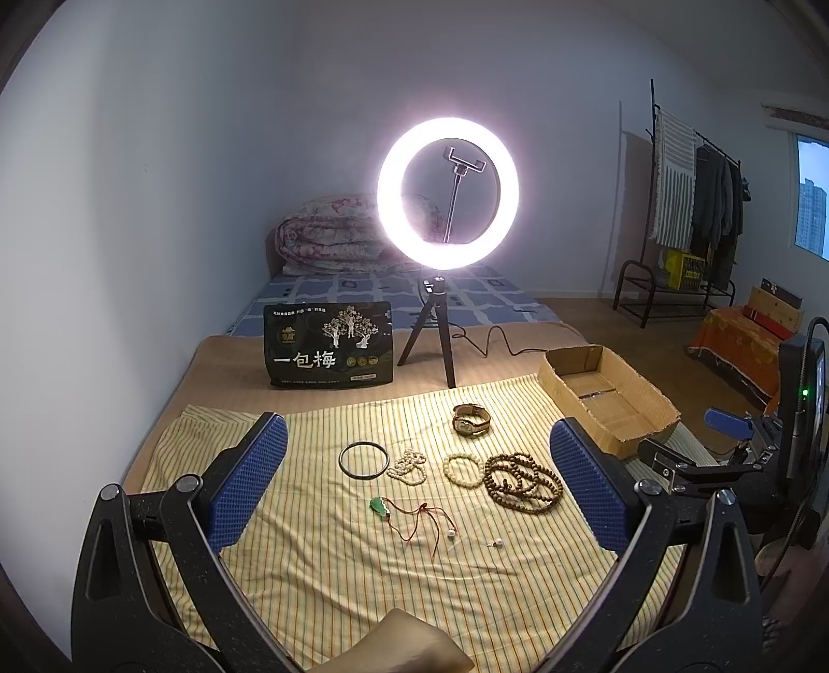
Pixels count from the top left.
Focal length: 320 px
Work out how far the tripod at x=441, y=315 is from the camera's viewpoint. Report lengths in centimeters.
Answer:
58.1cm
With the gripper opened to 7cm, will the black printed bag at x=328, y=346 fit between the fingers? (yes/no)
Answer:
no
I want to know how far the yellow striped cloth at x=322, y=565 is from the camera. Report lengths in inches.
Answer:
10.3in
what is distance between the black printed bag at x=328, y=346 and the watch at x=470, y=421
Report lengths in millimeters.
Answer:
276mm
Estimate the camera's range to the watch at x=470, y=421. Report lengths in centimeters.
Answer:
49.7cm
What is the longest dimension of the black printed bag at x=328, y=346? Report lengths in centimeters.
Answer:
23.6cm
